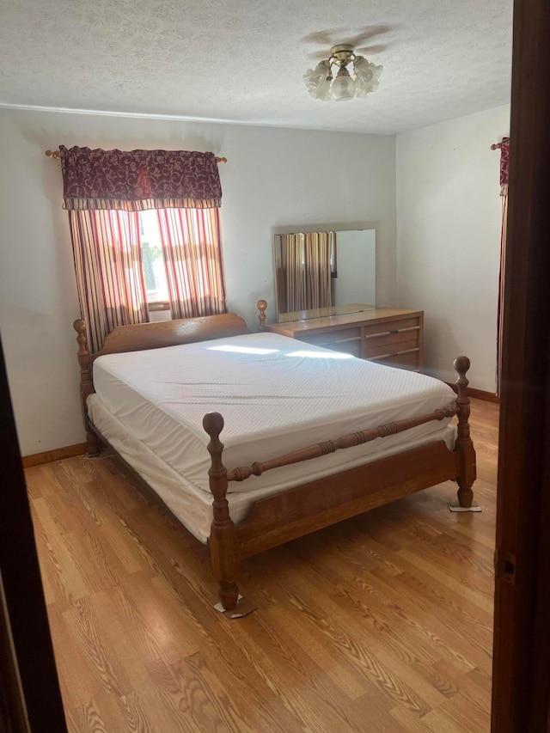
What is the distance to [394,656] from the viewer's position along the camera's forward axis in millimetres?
1907

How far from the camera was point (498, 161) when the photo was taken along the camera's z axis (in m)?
4.18

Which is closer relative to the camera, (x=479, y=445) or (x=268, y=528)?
(x=268, y=528)

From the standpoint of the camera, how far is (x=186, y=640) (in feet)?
6.70

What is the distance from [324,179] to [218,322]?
5.35 ft

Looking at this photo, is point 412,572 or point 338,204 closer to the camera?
point 412,572

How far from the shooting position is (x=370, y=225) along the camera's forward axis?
5.05m

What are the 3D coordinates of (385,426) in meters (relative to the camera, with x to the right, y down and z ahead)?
(0.51, 0.28, 2.48)

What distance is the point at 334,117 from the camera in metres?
4.09

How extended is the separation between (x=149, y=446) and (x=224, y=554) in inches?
33.0

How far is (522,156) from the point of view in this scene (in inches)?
24.4

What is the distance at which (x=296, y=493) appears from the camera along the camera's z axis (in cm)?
227

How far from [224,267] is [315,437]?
2.30 m

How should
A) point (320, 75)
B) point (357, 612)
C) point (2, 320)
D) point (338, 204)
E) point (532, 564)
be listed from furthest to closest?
1. point (338, 204)
2. point (2, 320)
3. point (320, 75)
4. point (357, 612)
5. point (532, 564)

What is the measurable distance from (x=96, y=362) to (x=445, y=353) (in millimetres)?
3082

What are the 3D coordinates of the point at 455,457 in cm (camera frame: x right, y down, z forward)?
(93, 47, 278)

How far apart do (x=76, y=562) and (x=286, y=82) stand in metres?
2.83

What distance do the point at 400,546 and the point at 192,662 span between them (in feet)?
3.68

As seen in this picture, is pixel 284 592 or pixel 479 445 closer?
pixel 284 592

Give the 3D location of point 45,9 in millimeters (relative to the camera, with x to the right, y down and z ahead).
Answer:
(-864, -1343, 2016)

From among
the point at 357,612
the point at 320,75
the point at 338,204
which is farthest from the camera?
the point at 338,204

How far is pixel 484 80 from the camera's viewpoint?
333 centimetres

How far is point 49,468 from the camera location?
3697mm
